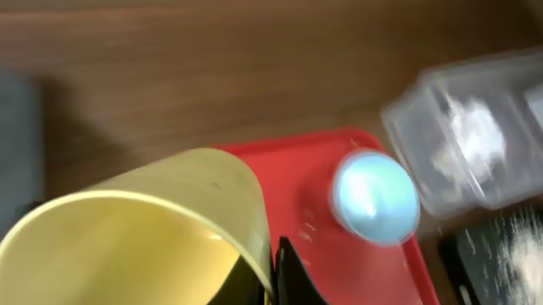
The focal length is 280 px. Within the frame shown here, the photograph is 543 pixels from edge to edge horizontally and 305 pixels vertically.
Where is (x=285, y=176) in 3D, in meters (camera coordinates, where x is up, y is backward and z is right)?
(-0.033, -0.385, 0.019)

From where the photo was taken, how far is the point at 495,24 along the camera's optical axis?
0.616 m

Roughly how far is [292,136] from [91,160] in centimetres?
26.7

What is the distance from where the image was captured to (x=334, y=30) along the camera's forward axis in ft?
1.644

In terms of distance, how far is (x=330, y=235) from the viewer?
1.225ft

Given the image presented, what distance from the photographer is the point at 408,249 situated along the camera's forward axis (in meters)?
0.386

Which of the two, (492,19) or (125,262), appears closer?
(125,262)

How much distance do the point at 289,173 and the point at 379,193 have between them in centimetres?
13.2

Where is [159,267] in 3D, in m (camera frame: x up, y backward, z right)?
(-0.047, -0.114, -0.047)

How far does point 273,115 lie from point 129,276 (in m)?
0.334

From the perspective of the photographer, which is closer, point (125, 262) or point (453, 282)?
point (125, 262)

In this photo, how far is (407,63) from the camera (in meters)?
0.514

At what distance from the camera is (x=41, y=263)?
3.00 inches

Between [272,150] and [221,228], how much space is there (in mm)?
329

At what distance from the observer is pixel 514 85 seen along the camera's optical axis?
512 millimetres

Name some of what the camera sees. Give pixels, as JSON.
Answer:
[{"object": "yellow cup", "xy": [153, 229]}]

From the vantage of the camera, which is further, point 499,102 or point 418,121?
point 499,102

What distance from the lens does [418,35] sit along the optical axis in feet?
1.796
